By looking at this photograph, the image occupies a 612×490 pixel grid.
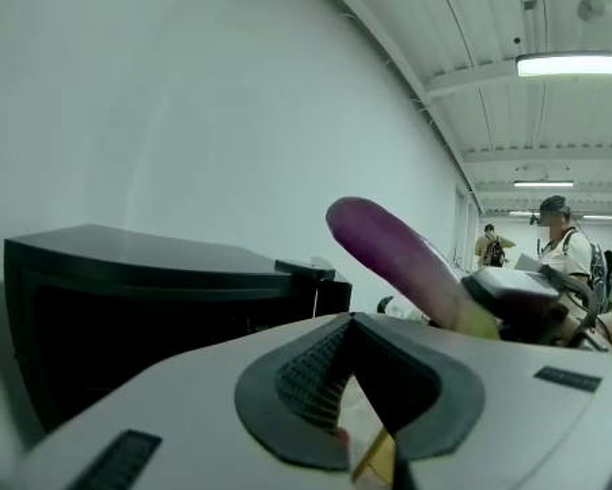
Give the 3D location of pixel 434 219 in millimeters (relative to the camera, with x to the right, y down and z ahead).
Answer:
(1659, -301, 2306)

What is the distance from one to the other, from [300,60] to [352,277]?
4.405ft

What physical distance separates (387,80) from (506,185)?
3.899 metres

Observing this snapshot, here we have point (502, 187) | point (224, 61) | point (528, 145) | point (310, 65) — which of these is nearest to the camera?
point (224, 61)

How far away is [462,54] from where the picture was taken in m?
1.012

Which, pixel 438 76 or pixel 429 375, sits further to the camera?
pixel 438 76

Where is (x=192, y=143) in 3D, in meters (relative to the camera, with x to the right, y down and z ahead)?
(-0.425, -0.347, 0.662)

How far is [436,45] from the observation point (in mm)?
1043

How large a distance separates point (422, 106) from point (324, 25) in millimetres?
1506

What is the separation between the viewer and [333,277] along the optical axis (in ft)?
0.952

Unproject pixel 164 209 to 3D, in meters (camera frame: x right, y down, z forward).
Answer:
(-0.485, -0.104, 0.653)

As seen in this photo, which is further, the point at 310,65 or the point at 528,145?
the point at 528,145

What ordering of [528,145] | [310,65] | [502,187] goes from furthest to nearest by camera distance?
[502,187] > [528,145] > [310,65]

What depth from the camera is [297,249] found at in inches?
40.72

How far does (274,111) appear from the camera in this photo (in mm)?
833

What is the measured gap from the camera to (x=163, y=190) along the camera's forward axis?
63.8cm

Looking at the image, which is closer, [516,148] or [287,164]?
[287,164]

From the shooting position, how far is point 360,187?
4.175ft

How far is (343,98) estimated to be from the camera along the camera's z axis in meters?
1.077

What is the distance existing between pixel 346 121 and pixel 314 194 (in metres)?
0.548

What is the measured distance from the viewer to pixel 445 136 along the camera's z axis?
2161 millimetres

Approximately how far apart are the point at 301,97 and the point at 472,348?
3.817 feet

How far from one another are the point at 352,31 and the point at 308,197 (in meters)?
1.362
